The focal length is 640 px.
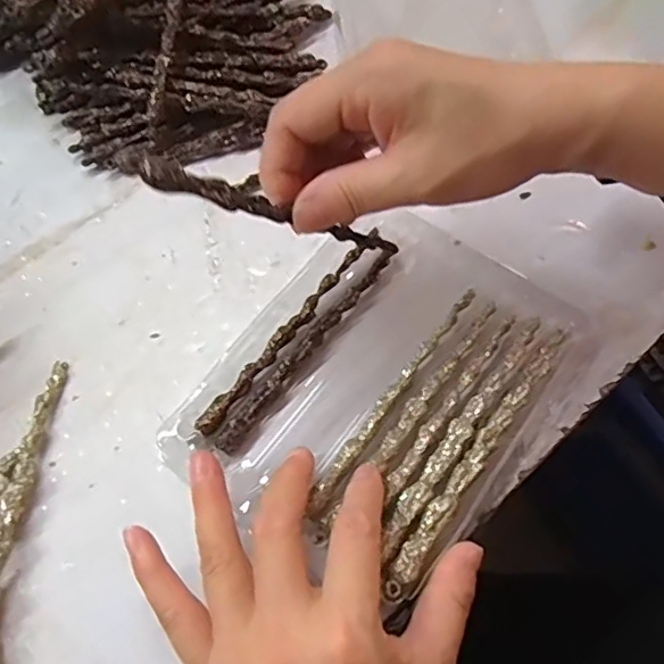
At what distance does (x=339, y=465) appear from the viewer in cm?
30.8

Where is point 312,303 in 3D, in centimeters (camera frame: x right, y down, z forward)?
(-1.1, -1.6, 34.5)

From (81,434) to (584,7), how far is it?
0.45 metres

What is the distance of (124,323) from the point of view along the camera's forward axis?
35.3 centimetres

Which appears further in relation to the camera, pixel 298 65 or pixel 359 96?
pixel 298 65

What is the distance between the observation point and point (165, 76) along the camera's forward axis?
1.288 ft

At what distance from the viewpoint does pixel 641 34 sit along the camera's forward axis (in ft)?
1.50

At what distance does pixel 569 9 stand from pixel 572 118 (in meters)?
0.27

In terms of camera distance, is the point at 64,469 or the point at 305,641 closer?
the point at 305,641

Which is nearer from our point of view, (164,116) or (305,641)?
(305,641)

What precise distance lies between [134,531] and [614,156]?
0.840ft

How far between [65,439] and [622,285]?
313mm

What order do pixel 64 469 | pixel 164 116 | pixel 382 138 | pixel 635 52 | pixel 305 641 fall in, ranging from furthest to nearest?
pixel 635 52 → pixel 164 116 → pixel 64 469 → pixel 382 138 → pixel 305 641

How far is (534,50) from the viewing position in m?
0.44

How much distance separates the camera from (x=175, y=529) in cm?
30.2

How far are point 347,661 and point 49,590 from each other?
0.481 ft

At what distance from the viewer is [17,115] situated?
42.3cm

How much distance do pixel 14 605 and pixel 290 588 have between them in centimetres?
13.3

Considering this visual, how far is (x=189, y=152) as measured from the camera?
406 millimetres

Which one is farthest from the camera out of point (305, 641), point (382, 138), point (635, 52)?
point (635, 52)

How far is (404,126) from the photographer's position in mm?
250

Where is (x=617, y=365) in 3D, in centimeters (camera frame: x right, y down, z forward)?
(15.2, 1.8, 34.0)

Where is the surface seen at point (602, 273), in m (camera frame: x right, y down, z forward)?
(0.156, -0.034, 0.368)
